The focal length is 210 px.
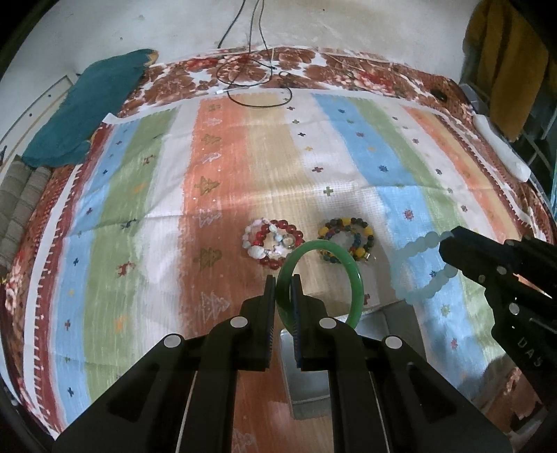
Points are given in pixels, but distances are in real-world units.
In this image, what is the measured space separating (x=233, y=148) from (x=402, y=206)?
1.110 ft

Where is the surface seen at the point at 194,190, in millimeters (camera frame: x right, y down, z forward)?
(-148, -66, 334)

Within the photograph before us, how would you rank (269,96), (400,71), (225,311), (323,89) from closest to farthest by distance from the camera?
(225,311) → (269,96) → (323,89) → (400,71)

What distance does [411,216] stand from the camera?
333 mm

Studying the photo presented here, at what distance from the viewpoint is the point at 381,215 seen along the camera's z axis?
0.325 m

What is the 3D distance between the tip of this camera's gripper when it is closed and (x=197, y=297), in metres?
0.160

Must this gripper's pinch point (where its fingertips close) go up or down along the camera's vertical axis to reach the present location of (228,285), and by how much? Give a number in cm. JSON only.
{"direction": "down", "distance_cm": 3.5}

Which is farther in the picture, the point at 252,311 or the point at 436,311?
the point at 436,311

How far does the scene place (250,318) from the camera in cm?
8.6

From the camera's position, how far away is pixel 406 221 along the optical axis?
1.069 ft

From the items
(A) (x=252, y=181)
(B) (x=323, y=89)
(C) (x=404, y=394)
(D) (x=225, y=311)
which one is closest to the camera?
(C) (x=404, y=394)

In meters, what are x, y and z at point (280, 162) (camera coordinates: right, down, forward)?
(-0.003, -0.122, 0.378)

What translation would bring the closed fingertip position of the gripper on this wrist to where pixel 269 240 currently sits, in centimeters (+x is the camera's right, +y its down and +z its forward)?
(-1.7, -2.0, 16.8)

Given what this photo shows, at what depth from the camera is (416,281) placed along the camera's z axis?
0.269m

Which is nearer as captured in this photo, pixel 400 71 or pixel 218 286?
pixel 218 286

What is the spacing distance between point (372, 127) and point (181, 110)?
20.56 inches

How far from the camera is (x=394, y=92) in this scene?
649 millimetres

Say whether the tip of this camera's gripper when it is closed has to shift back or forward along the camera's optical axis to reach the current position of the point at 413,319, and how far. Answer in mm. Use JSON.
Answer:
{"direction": "forward", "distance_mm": 55}

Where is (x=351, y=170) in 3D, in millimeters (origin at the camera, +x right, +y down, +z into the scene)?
(130, -112, 379)

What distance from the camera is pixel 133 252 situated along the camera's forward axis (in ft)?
0.881

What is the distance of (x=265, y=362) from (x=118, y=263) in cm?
31.2

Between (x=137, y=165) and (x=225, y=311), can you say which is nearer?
(x=225, y=311)

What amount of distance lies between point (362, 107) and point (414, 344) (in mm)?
625

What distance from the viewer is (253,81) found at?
22.84 inches

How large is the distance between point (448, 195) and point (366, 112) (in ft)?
1.091

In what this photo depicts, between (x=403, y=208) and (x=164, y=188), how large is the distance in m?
0.428

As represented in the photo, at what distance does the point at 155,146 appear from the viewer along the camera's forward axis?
0.399 meters
